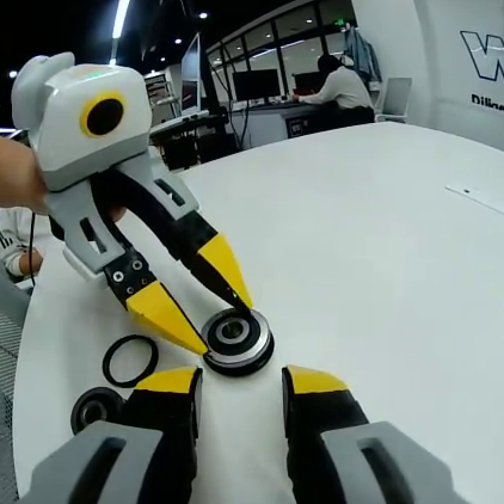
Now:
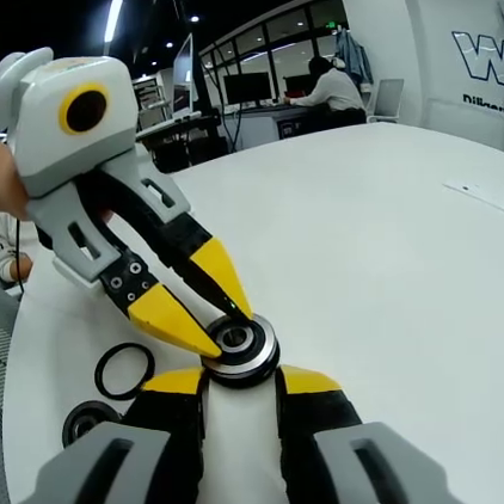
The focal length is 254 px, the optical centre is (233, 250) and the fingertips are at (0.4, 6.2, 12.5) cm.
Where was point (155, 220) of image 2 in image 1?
[167, 217]
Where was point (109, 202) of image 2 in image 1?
[123, 199]
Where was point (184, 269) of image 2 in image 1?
[192, 262]
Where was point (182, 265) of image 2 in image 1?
[190, 259]
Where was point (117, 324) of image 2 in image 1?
[125, 316]
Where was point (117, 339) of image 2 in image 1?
[125, 331]
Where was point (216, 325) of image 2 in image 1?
[218, 317]
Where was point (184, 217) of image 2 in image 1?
[193, 215]
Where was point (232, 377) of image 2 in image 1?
[228, 366]
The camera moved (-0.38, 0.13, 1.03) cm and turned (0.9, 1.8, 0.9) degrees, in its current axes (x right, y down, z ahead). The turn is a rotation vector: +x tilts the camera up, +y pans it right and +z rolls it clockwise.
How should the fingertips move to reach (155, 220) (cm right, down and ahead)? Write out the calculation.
Same point in image 1: (167, 217)
Lens distortion: small
With the camera's turn undone = (167, 217) rotated by (-0.9, -1.8, -0.9) degrees = (158, 222)
Shift in x = 158 - 155 = 3 px, too small to triangulate
Depth by eye ≈ 13.4 cm
Right of the camera ≈ -4.3 cm
Down from the camera ≈ -1.7 cm
From the fingertips = (right, down, depth) - fingertips = (-4.3, -1.7, 13.4) - (0.4, 6.2, 12.5) = (-4.7, -7.9, 0.9) cm
Between the fingers? no
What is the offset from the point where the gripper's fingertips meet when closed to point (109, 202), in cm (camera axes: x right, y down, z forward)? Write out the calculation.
Same point in image 1: (123, 199)
Lens distortion: too large to triangulate
Depth by eye ≈ 15.2 cm
Right of the camera ≈ -8.2 cm
Down from the camera ≈ -3.2 cm
From the fingertips = (right, down, depth) - fingertips = (-8.2, -3.2, 15.2) - (0.4, 6.2, 12.5) = (-8.6, -9.4, 2.7) cm
Between the fingers? no
